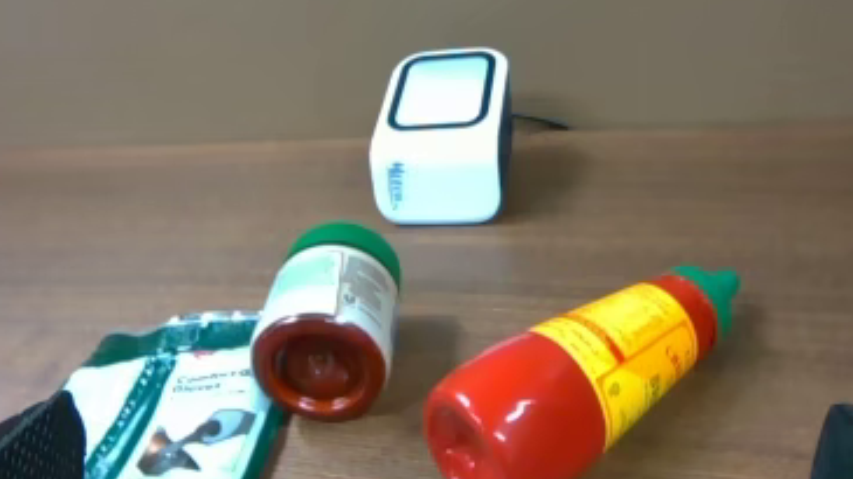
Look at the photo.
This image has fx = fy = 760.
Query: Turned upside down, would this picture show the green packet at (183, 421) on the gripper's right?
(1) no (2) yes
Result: (2) yes
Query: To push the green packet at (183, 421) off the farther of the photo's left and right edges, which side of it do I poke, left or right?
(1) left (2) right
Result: (1) left
